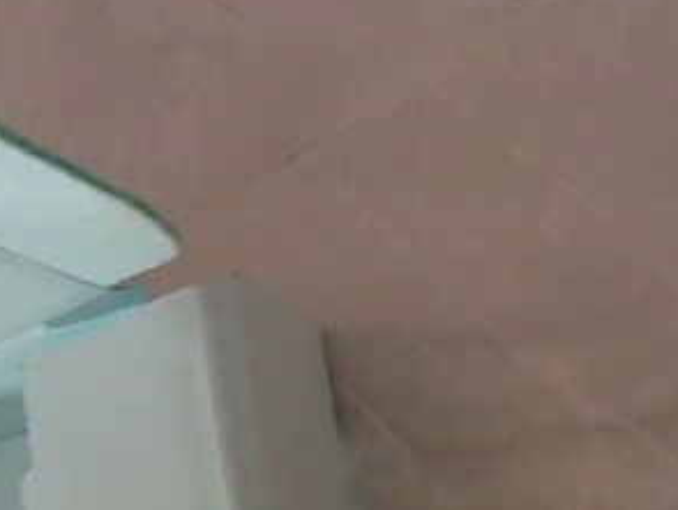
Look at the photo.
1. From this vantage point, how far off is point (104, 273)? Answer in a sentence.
Point (104, 273) sits 0.109 m from the camera.
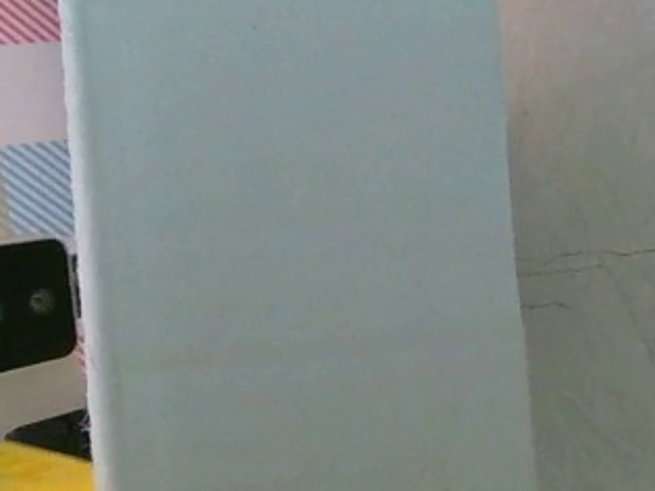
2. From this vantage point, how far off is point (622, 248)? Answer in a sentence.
Point (622, 248) sits 0.125 m from the camera.
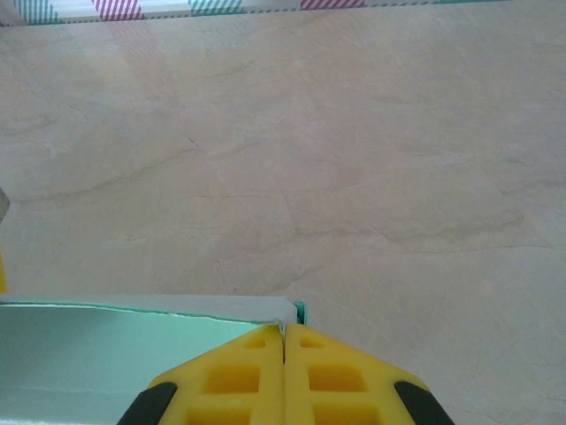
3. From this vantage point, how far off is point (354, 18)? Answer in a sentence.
Point (354, 18) sits 0.427 m from the camera.
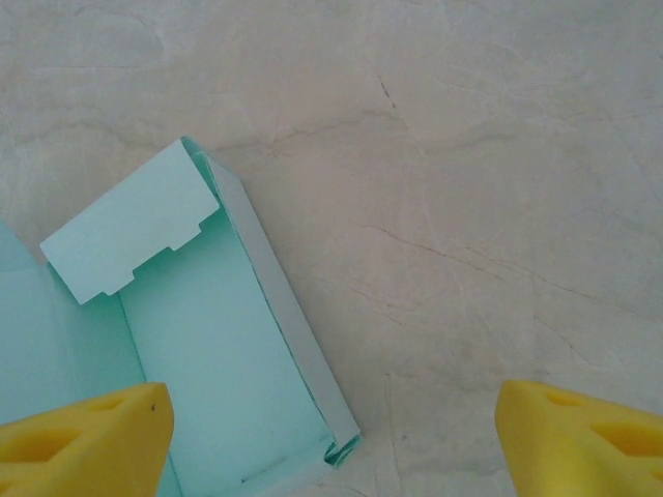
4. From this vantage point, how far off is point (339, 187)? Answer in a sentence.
Point (339, 187) sits 0.210 m from the camera.
